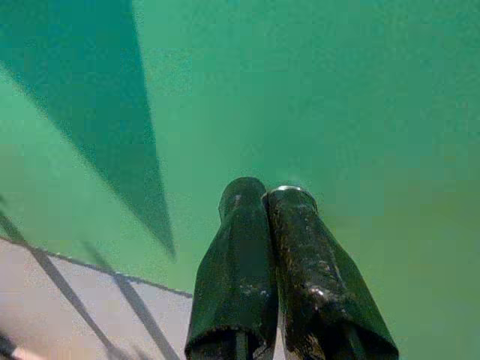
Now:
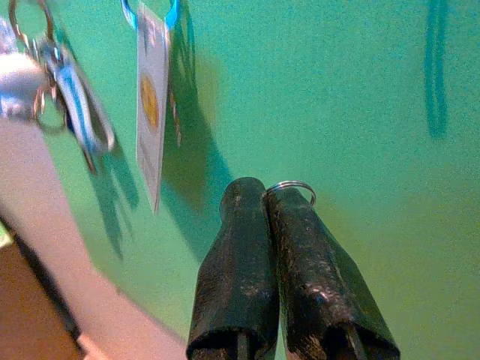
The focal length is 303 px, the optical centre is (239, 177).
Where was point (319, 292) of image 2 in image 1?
on the gripper
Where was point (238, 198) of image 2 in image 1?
on the gripper
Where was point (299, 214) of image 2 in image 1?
on the gripper
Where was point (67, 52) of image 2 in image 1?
out of view
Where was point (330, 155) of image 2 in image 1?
moved
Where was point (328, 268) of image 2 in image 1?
on the gripper
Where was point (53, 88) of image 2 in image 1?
out of view
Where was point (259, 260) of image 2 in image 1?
on the gripper
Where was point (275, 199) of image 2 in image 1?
on the gripper
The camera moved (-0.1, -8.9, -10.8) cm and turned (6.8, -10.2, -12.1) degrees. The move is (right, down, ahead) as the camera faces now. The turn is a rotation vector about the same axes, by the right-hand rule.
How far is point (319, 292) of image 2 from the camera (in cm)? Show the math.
Match in image 1: it moves with the camera, so can't triangulate
Depth by eye ≈ 5.7 cm
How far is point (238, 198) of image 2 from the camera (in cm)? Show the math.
Match in image 1: it moves with the camera, so can't triangulate
Depth by eye ≈ 8.6 cm
